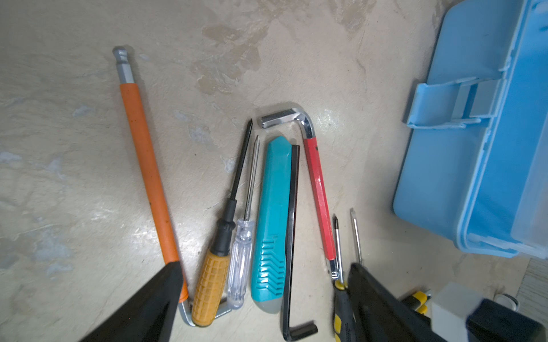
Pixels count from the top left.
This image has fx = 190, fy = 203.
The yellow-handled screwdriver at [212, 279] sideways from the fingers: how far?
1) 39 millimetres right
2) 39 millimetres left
2
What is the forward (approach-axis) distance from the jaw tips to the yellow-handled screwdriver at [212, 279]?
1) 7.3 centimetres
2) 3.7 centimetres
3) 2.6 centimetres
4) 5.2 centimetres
2
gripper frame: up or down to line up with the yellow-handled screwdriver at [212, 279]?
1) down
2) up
1
